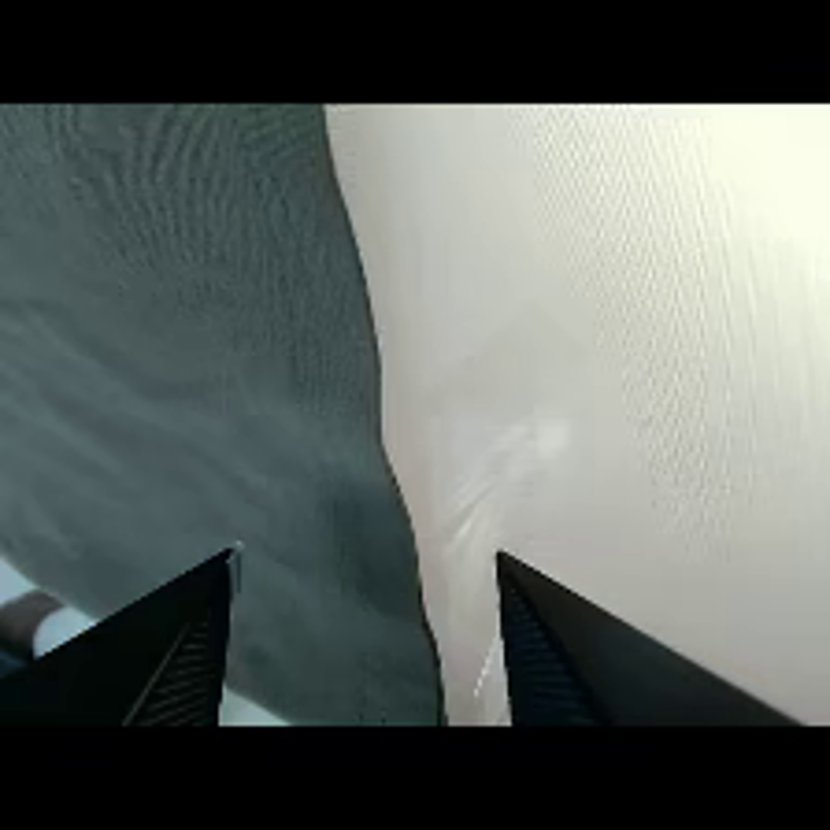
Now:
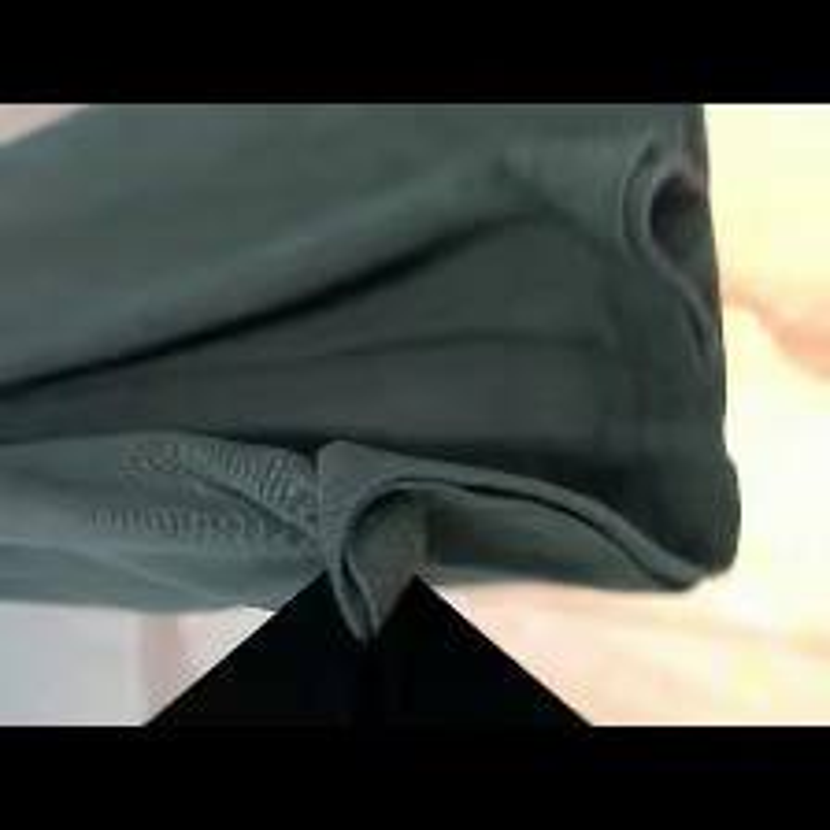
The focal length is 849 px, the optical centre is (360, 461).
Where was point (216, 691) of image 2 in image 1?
on the gripper
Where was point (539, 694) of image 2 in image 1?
on the gripper
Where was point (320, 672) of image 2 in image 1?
on the gripper
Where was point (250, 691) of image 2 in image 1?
on the gripper
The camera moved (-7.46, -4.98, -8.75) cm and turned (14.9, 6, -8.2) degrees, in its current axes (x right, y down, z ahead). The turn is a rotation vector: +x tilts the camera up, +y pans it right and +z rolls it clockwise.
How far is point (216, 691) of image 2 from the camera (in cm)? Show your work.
In image 1: it moves with the camera, so can't triangulate
Estimated depth ≈ 12.8 cm
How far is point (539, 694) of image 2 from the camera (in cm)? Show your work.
In image 1: it moves with the camera, so can't triangulate
Estimated depth ≈ 12.8 cm
